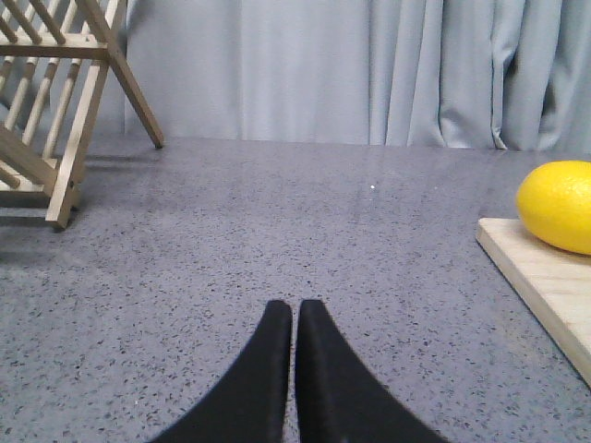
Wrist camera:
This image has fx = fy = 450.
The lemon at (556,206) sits 31.3 centimetres from the camera.
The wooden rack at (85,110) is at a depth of 42.2 centimetres.
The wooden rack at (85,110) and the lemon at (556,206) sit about 39.6 centimetres from each other.
